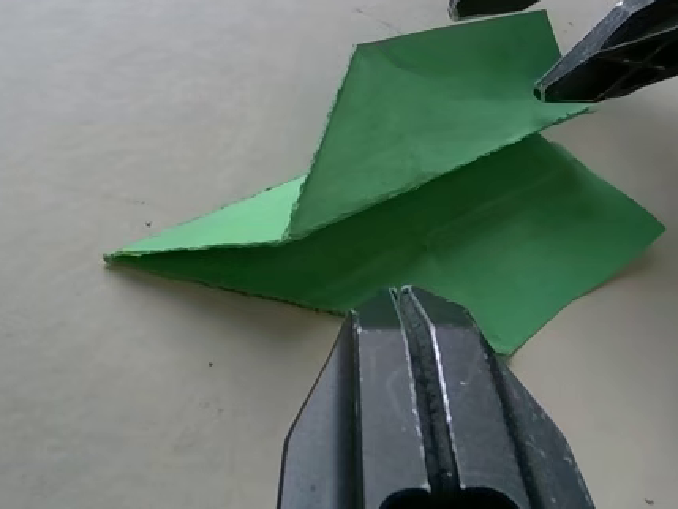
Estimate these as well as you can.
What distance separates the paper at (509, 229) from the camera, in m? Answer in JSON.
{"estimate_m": 0.183}
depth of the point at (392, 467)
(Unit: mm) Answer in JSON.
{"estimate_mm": 60}
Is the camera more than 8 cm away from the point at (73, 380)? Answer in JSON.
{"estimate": true}
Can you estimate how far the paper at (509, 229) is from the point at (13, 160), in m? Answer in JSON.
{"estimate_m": 0.133}
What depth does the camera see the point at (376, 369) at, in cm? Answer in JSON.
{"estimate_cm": 6.9}
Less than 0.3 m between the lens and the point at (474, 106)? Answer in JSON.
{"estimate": true}
